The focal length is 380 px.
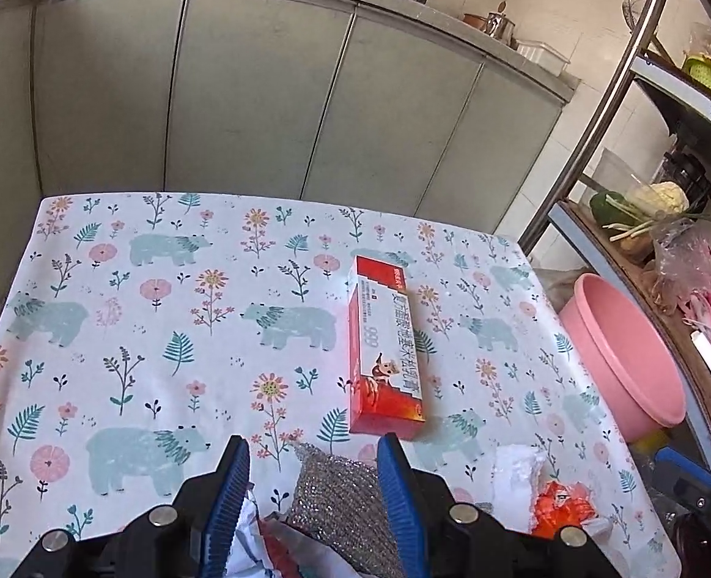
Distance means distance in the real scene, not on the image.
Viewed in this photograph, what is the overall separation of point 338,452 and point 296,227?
20.3 cm

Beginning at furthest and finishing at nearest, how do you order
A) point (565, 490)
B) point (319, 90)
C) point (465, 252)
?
point (319, 90) > point (465, 252) > point (565, 490)

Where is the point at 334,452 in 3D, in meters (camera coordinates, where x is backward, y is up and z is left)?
(-0.193, -0.089, 0.011)

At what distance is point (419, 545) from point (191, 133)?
1008 mm

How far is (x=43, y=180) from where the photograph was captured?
0.745 m

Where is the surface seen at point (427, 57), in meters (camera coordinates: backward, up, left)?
(-0.874, 0.636, -0.206)

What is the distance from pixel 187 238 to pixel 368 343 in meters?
0.168

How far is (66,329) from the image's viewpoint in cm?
18.4

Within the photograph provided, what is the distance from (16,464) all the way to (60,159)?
3.191 ft

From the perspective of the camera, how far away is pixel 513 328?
343 millimetres

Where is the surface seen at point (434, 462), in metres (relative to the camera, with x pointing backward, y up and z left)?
(-0.209, -0.103, -0.051)

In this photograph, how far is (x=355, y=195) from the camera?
1.150 m

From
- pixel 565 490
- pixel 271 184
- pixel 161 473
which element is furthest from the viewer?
pixel 271 184

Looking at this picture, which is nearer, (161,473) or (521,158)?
(161,473)

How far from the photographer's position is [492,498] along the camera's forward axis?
199 millimetres

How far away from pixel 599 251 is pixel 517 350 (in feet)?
1.456

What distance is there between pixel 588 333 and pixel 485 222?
1.096 metres

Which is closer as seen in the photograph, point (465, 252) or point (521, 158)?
point (465, 252)

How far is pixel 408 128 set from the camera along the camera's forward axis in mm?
1024

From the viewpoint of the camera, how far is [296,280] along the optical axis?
28.4 centimetres

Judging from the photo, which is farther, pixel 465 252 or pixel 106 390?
pixel 465 252

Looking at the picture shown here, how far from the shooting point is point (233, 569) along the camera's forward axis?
10.3 cm

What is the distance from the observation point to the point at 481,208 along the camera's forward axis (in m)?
1.313
